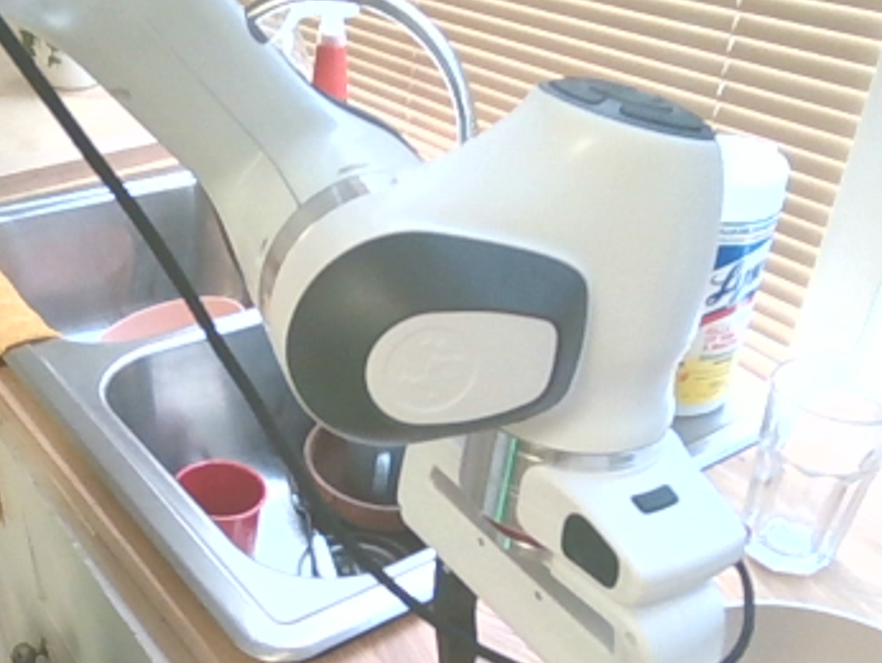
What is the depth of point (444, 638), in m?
0.571
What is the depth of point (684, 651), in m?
0.407
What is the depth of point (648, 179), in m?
0.347
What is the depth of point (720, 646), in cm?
41.8
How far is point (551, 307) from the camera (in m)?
0.347
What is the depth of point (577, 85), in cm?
35.8
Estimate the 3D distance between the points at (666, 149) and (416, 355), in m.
0.112
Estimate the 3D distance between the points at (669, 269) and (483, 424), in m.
0.087
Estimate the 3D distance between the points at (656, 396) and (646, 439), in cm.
1.8
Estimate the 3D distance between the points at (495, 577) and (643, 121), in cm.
23.1
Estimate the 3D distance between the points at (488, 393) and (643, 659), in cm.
13.2
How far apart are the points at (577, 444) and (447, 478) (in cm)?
12.1
